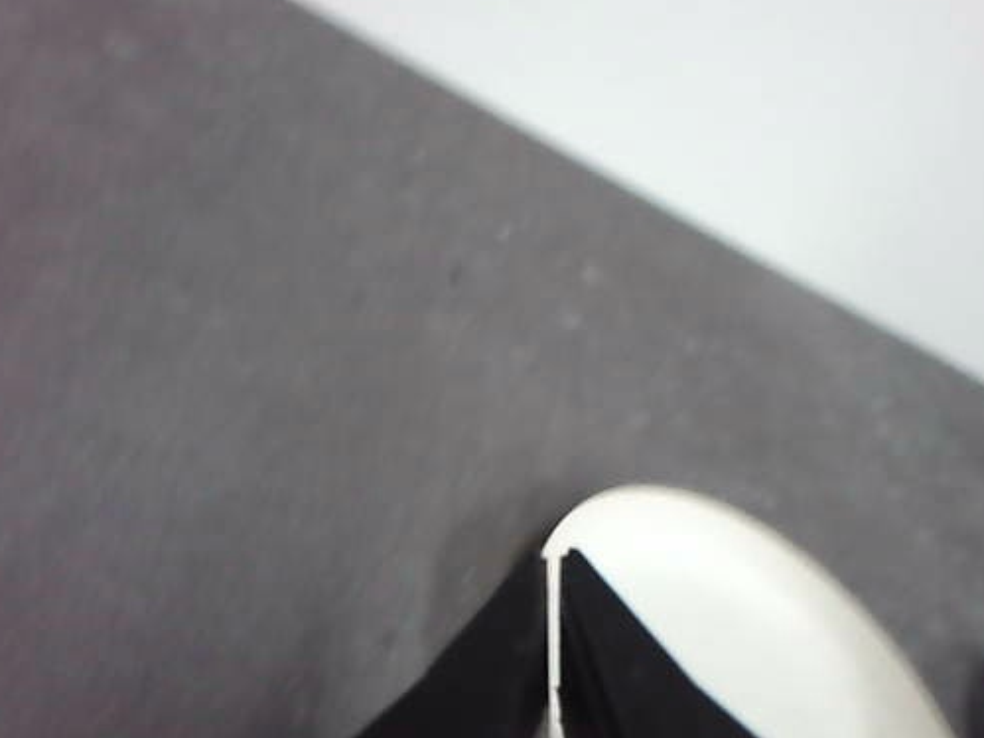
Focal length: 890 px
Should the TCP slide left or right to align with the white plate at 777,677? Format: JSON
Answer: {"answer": "right"}
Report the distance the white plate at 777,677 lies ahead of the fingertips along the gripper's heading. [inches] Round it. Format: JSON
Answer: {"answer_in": 8}
